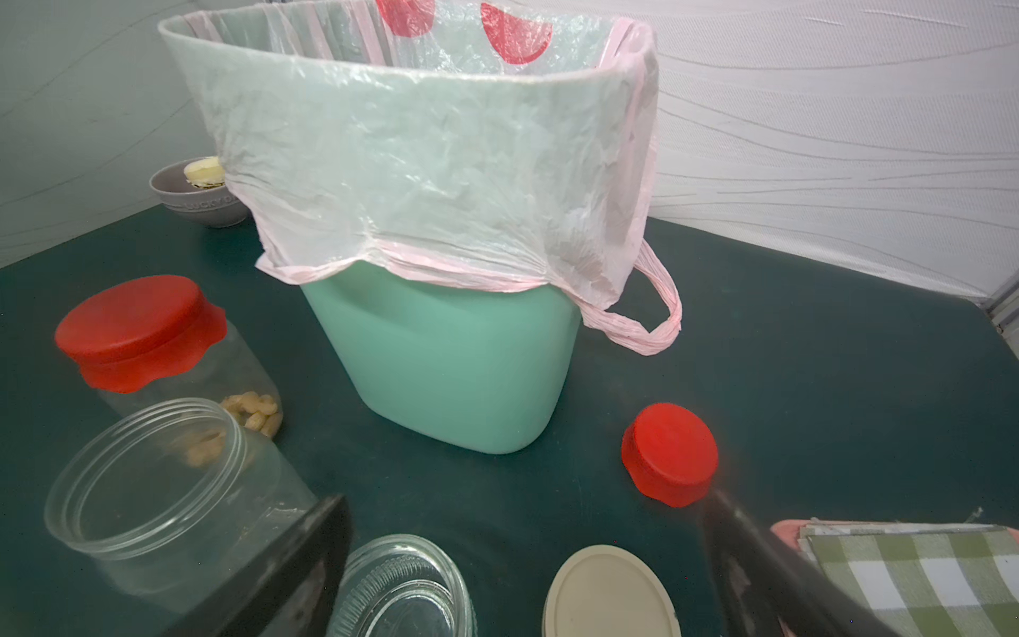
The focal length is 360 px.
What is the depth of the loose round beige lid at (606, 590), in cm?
23.0
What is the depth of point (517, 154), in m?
0.12
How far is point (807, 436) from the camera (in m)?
0.33
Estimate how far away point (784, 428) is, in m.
0.34
